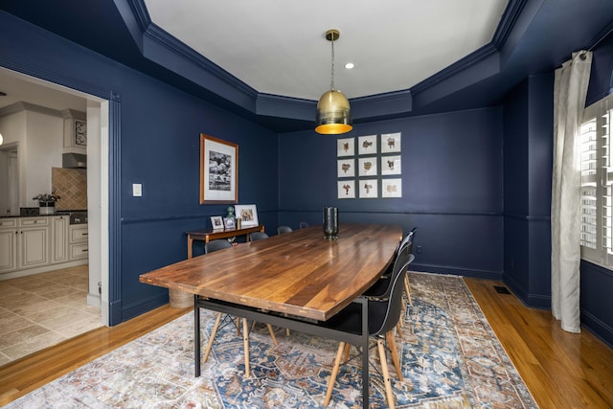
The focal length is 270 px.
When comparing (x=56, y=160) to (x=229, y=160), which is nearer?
(x=229, y=160)

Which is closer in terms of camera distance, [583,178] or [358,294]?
[358,294]

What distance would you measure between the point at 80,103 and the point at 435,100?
18.3 feet

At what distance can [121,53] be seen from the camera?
245 centimetres

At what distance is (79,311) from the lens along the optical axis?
2.80m

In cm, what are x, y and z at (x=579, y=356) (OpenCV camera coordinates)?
(201, 112, 198)

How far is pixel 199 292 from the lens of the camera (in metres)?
1.21

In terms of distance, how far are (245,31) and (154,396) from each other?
297 cm

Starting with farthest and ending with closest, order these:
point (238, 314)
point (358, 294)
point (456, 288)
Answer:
point (456, 288) > point (238, 314) > point (358, 294)

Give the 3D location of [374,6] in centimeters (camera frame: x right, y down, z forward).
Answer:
(57, -165, 225)

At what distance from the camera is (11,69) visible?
1.93 metres

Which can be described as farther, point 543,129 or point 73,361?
point 543,129

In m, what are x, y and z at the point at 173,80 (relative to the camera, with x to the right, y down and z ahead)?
(-1.49, -1.39, 3.02)

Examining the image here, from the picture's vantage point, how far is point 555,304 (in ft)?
8.60

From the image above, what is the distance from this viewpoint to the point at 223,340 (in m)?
2.22

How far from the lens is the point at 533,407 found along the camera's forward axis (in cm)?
148

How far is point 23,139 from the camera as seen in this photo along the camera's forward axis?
4.58 metres

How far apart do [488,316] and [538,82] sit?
8.24ft

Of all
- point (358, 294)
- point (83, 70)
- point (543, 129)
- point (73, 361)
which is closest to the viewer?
point (358, 294)

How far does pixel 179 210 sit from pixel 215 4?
218cm

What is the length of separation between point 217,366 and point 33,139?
214 inches

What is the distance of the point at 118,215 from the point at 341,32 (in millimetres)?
2789

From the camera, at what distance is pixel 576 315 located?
7.72ft
